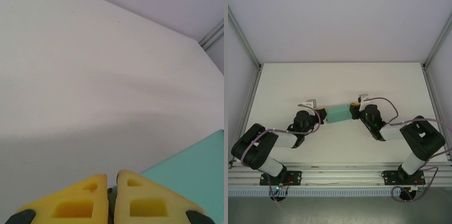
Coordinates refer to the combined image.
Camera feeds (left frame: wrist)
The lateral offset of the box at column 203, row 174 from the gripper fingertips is 5 cm to the right.
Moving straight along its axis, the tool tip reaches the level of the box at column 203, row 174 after 3 cm.
